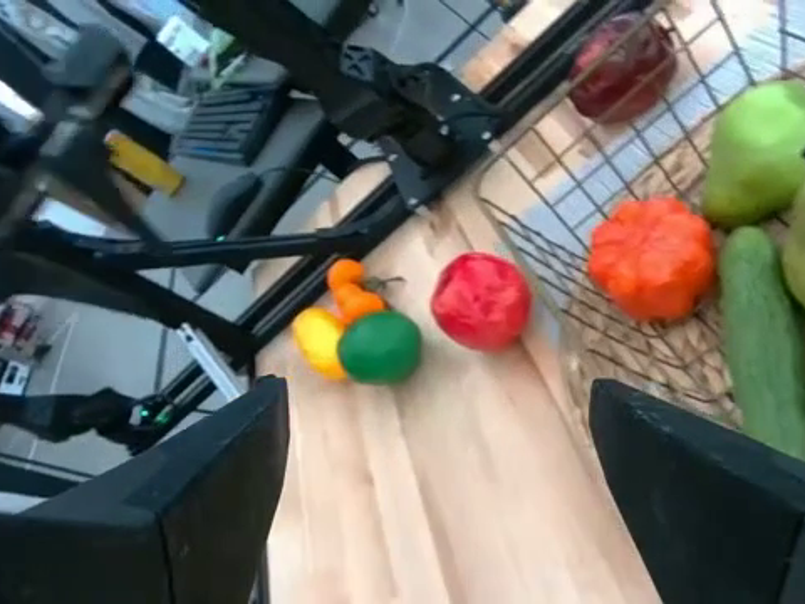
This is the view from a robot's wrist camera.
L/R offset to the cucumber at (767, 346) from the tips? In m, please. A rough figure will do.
Roughly 0.19 metres to the right.
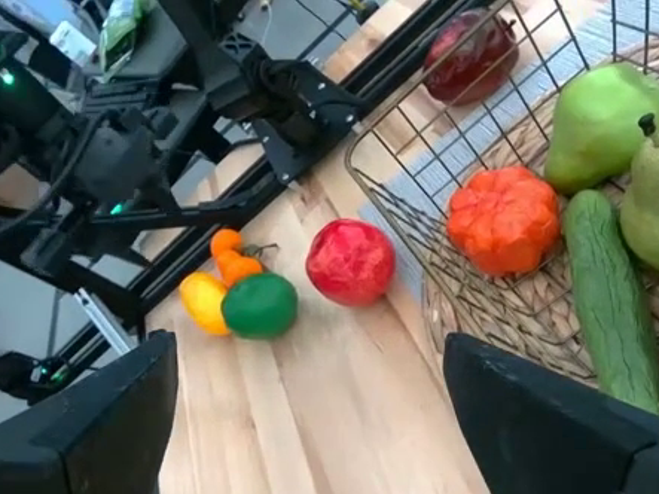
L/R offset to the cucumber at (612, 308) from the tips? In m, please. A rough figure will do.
Roughly 0.19 metres to the right.
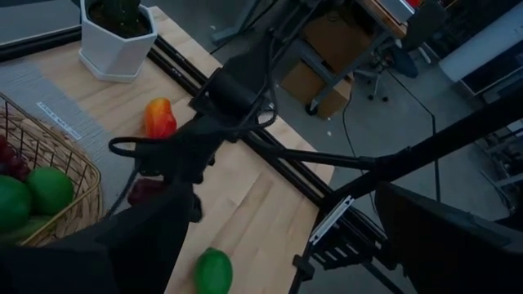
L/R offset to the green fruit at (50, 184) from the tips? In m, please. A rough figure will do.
Roughly 0.30 metres to the left.
